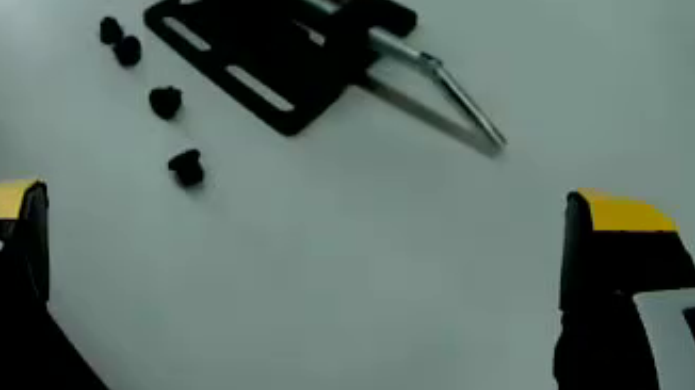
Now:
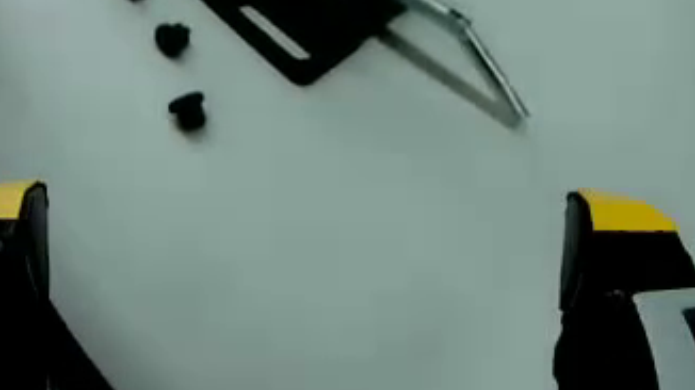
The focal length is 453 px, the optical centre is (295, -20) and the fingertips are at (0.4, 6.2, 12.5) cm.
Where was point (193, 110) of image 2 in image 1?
[191, 166]
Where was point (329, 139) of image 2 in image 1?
[319, 184]
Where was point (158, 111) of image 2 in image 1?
[158, 170]
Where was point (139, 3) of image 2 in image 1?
[131, 69]
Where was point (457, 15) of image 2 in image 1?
[428, 58]
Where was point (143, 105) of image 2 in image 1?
[143, 165]
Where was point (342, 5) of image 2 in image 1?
[321, 56]
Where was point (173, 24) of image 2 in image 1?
[165, 87]
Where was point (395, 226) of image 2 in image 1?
[387, 256]
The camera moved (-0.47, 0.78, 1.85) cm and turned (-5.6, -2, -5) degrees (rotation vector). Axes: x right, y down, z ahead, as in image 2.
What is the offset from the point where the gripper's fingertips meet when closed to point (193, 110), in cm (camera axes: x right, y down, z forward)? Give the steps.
Same point in image 1: (191, 166)
Lens distortion: too large to triangulate
Estimated depth: about 20.3 cm
Right of the camera: about -4.8 cm
Down from the camera: about 6.1 cm
From the fingertips = (right, down, depth) - fingertips = (-4.8, 6.1, 20.3) - (0.4, 6.2, 12.5) = (-5.2, -0.1, 7.8) cm
If I closed now, would that point be between the fingertips? no
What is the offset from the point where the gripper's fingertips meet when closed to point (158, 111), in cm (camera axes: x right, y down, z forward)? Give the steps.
Same point in image 1: (158, 170)
Lens distortion: too large to triangulate
Estimated depth: about 21.2 cm
Right of the camera: about -6.8 cm
Down from the camera: about 6.5 cm
From the fingertips = (right, down, depth) - fingertips = (-6.8, 6.5, 21.2) - (0.4, 6.2, 12.5) = (-7.2, 0.3, 8.7) cm
If I closed now, would that point be between the fingertips? no
